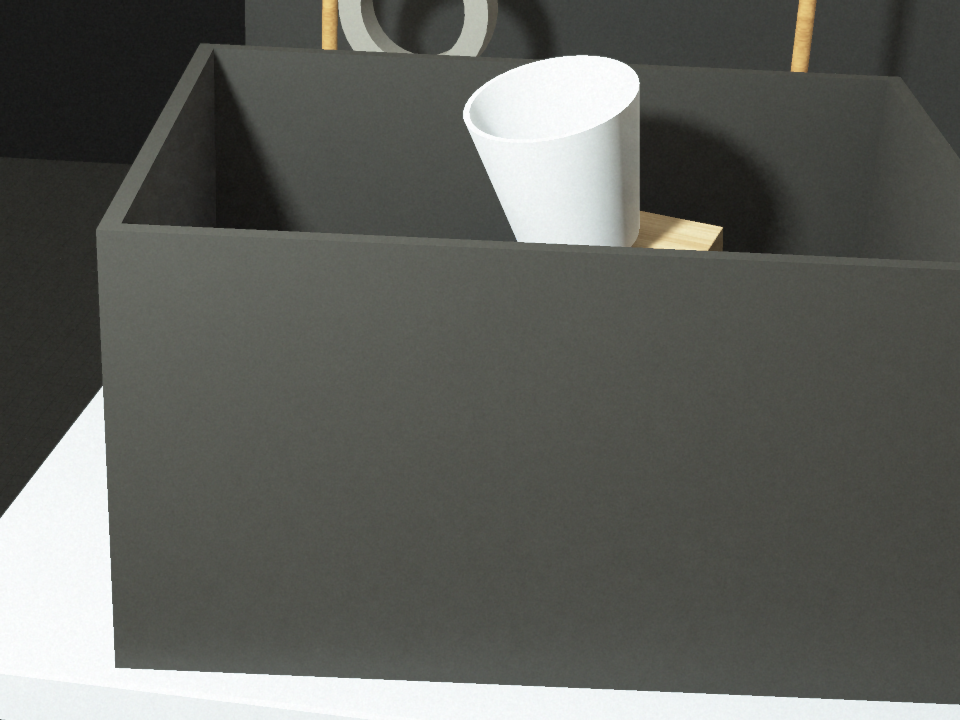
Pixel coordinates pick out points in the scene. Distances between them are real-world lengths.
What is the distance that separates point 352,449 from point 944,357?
261mm

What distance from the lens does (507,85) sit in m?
0.95

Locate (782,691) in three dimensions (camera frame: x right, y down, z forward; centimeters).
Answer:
(14.3, 15.6, 86.4)

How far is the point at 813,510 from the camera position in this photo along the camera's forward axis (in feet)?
2.70

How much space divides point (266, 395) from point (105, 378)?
0.07 metres

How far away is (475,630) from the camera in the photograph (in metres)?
0.85

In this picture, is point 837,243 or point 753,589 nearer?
point 753,589

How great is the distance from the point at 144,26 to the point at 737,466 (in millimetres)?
3603

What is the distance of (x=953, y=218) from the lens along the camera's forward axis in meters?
0.89

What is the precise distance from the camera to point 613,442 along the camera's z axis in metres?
0.81

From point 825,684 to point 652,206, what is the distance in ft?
1.07

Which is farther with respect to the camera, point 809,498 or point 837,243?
point 837,243

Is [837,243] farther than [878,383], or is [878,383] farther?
[837,243]

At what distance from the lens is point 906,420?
80.4 cm

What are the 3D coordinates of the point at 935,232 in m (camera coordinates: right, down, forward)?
(0.229, -0.064, 0.919)

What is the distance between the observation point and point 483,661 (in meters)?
0.86

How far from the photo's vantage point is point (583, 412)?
0.80 metres
